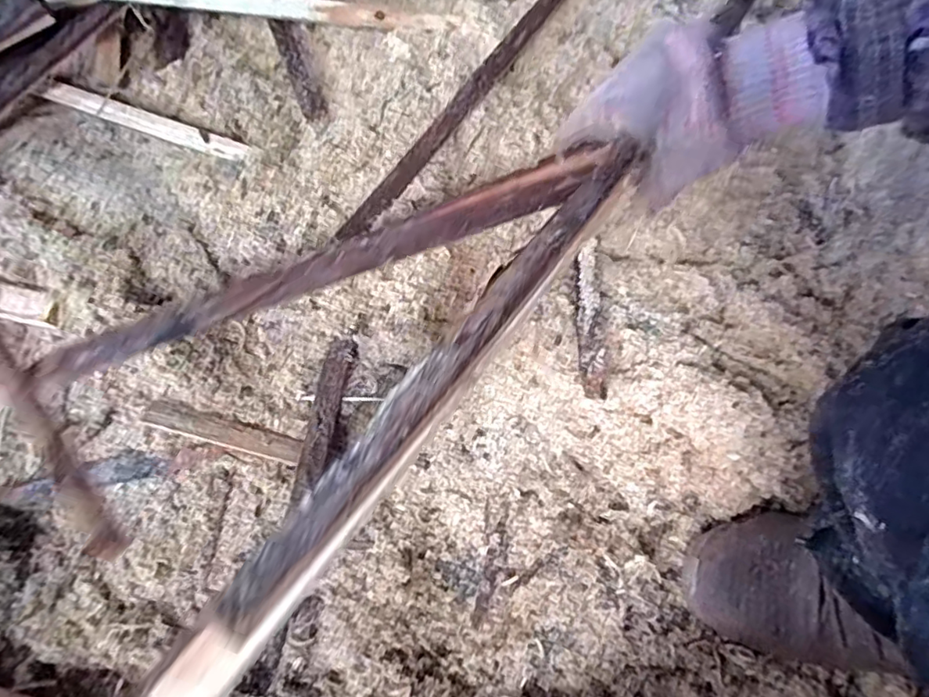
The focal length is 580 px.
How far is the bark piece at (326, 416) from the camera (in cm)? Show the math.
Endpoints: (338, 339), (294, 510)
Physical size ≈ 12.7 cm
Size in pixels = √((338 - 294)² + (510 - 339)²) = 177 px
Depth = focal length · physical size / size in pixels = 580 · 12.7 / 177 = 41.6 cm
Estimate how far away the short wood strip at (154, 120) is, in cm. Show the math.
Endpoints: (45, 89), (245, 156)
Physical size ≈ 17.6 cm
Size in pixels = √((245 - 45)² + (156 - 89)²) = 211 px
Depth = focal length · physical size / size in pixels = 580 · 17.6 / 211 = 48.4 cm
